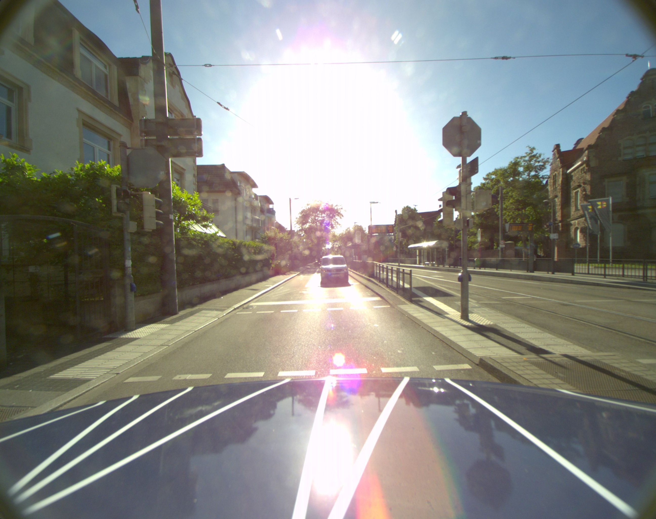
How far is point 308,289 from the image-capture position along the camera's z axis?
42.0 ft

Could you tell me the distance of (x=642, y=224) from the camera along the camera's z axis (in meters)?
24.7

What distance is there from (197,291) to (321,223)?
5567 cm

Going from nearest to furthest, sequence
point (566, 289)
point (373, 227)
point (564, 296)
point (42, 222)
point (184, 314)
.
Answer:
point (42, 222) → point (184, 314) → point (564, 296) → point (566, 289) → point (373, 227)

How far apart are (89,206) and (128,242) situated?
1572 mm

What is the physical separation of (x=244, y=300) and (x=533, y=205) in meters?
42.3

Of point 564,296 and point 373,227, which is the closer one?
point 564,296

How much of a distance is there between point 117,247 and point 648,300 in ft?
49.0

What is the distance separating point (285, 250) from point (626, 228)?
38304 millimetres

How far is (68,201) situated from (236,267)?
21.2 ft

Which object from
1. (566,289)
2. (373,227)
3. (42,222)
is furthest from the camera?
(373,227)

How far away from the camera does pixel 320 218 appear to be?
64.0m

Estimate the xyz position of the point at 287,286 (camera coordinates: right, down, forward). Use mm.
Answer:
(-2763, 1588, 15141)

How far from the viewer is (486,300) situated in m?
7.83

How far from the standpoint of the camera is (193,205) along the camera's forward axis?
8147mm

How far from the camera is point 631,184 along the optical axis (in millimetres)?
25077

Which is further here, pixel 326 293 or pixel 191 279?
pixel 326 293

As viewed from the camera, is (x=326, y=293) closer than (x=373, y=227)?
Yes

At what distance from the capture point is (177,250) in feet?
22.3

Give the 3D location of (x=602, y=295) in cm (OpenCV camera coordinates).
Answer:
(990, 120, 835)

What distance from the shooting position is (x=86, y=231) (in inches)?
194

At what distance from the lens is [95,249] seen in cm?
494

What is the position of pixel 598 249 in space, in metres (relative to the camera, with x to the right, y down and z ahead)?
(30.91, -1.42, 26.44)
